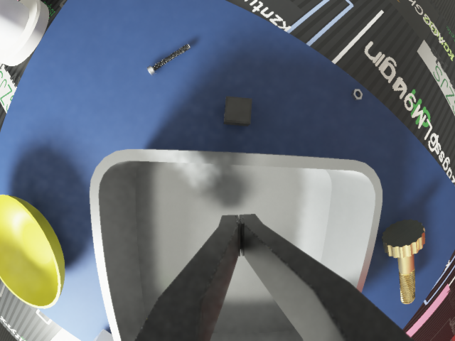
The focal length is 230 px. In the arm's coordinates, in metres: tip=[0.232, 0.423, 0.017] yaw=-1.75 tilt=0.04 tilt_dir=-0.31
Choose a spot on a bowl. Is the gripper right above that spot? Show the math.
Bowl: at (24, 251)
Spot straight below the gripper: (234, 211)
Gap right in the picture ≈ -0.249 m
Gap up in the picture ≈ -0.052 m
Picture right, in the arm's axes = (cos(yaw), sin(yaw)) = (cos(-1.75), sin(-1.75)) = (-0.178, -0.984)
Picture up, in the arm's axes = (-sin(yaw), cos(yaw)) = (0.984, -0.178)
Move = gap right × picture right + gap up × picture up = -0.249 × (-0.178, -0.984) + (-0.052) × (0.984, -0.178) = (-0.007, 0.254) m
Goal = tip + move = (0.232, 0.423) + (-0.007, 0.254) = (0.225, 0.677) m
Distance to move = √((-0.007)² + 0.254²) = 0.254 m
Lined up (within 0.02 m)? 0.254 ≥ 0.02, so no
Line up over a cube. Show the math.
Cube: at (237, 111)
Spot straight below the gripper: (234, 211)
Gap right in the picture ≈ 0.005 m
Gap up in the picture ≈ 0.080 m
Picture right, in the arm's axes = (cos(yaw), sin(yaw)) = (cos(-1.75), sin(-1.75)) = (-0.178, -0.984)
Picture up, in the arm's axes = (-sin(yaw), cos(yaw)) = (0.984, -0.178)
Move = gap right × picture right + gap up × picture up = 0.005 × (-0.178, -0.984) + 0.080 × (0.984, -0.178) = (0.078, -0.019) m
Goal = tip + move = (0.232, 0.423) + (0.078, -0.019) = (0.310, 0.404) m
Distance to move = √(0.078² + (-0.019)²) = 0.080 m
Lined up to begin with (within 0.02 m)? 0.080 ≥ 0.02, so no
